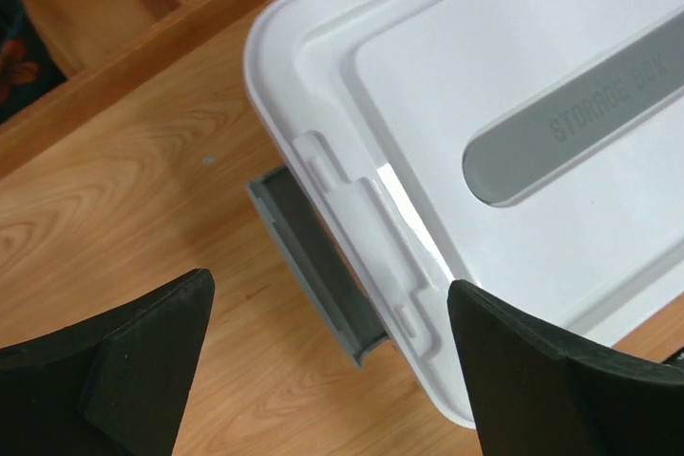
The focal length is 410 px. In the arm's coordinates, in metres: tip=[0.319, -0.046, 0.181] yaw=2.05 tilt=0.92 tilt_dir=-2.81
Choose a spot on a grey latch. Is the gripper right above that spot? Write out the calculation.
Grey latch: at (313, 258)
Spot straight below the gripper: (312, 275)
Gap right in the picture ≈ 0.001 m
Gap up in the picture ≈ 0.008 m
Picture right, in the arm's axes = (cos(yaw), sin(yaw)) = (cos(2.05), sin(2.05)) = (-0.461, 0.887)
Picture up, in the arm's axes = (-sin(yaw), cos(yaw)) = (-0.887, -0.461)
Move = gap right × picture right + gap up × picture up = 0.001 × (-0.461, 0.887) + 0.008 × (-0.887, -0.461) = (-0.008, -0.003) m
New position = tip + move = (0.319, -0.046) + (-0.008, -0.003) = (0.311, -0.049) m
Length of the move = √((-0.008)² + (-0.003)²) = 0.009 m
Lined up (within 0.02 m)? 0.009 < 0.02, so yes
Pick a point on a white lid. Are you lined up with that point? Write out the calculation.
White lid: at (397, 83)
Spot straight below the gripper: (312, 275)
Gap right in the picture ≈ 0.030 m
Gap up in the picture ≈ 0.082 m
Picture right, in the arm's axes = (cos(yaw), sin(yaw)) = (cos(2.05), sin(2.05)) = (-0.461, 0.887)
Picture up, in the arm's axes = (-sin(yaw), cos(yaw)) = (-0.887, -0.461)
Move = gap right × picture right + gap up × picture up = 0.030 × (-0.461, 0.887) + 0.082 × (-0.887, -0.461) = (-0.087, -0.011) m
New position = tip + move = (0.319, -0.046) + (-0.087, -0.011) = (0.232, -0.057) m
Length of the move = √((-0.087)² + (-0.011)²) = 0.088 m
Lined up (within 0.02 m)? 0.088 ≥ 0.02, so no
